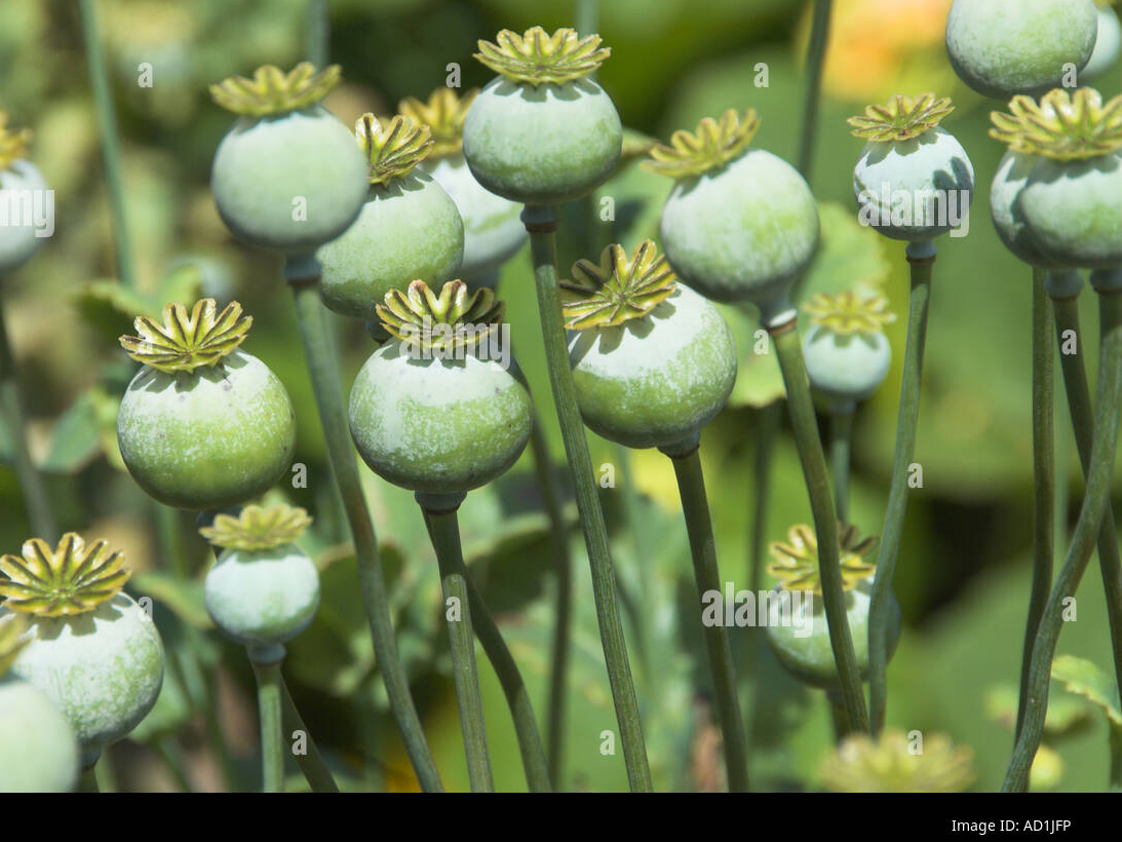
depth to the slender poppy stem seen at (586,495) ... 50.5 cm
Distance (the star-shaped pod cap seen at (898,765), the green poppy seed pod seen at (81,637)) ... 20.0 cm
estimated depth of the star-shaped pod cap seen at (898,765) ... 45.7 cm
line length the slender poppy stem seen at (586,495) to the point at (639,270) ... 5.8 cm
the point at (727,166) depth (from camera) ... 49.8 cm
